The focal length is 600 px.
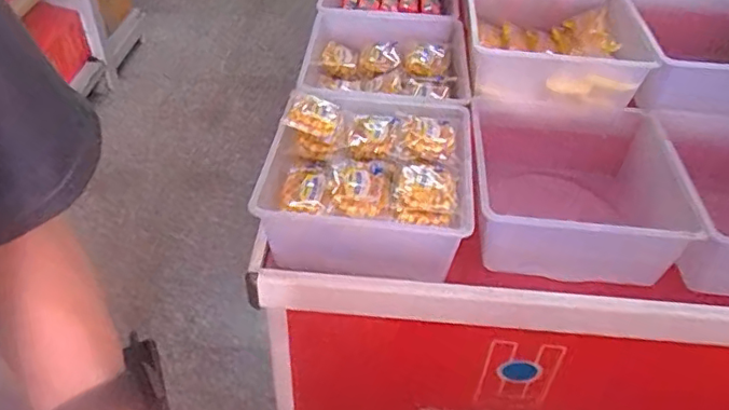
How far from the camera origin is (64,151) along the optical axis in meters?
0.356

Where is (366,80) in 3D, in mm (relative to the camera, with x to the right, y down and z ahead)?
(3, -240, 1135)

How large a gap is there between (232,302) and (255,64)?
116.1 centimetres

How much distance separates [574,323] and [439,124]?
35.3cm

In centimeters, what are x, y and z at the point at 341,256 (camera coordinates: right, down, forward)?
(-3.2, 6.9, 84.3)

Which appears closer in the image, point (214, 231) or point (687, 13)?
point (687, 13)

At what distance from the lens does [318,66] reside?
116.8 cm

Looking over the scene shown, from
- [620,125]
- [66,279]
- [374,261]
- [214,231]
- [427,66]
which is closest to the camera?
[66,279]

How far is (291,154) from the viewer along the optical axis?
93.5 cm

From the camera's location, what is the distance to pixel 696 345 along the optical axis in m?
0.919

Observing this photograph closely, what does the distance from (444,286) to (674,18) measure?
2.670 ft

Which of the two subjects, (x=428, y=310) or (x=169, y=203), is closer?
(x=428, y=310)

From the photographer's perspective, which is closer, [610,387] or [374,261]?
[374,261]

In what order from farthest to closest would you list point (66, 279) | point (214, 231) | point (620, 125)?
point (214, 231)
point (620, 125)
point (66, 279)

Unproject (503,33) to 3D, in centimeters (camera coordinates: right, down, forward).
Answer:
(26.4, -32.7, 112.4)

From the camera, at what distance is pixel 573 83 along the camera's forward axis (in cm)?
98.5

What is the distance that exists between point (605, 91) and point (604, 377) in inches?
18.58

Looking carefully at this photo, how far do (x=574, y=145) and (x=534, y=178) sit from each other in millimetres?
91

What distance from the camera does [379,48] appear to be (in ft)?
3.834

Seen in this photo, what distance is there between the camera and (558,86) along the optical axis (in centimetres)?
99.6

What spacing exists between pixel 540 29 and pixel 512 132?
0.267 metres

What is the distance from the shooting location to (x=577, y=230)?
79.8cm

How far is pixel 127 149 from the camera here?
2.113m
